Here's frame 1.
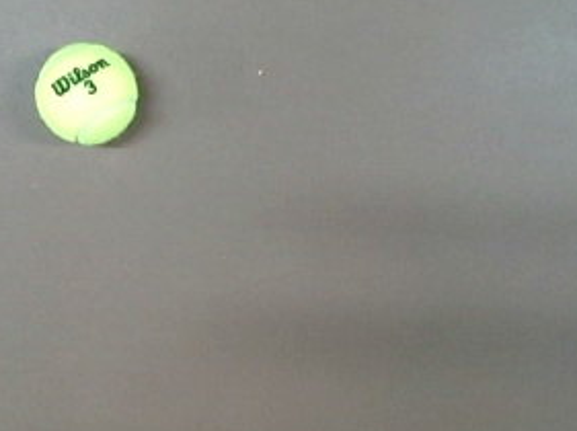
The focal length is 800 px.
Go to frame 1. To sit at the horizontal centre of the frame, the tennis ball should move right.
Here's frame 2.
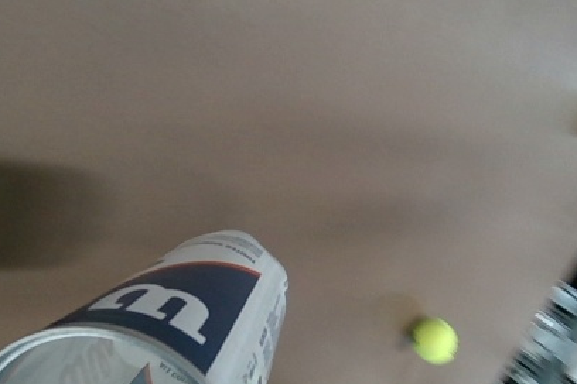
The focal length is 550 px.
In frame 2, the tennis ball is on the right.
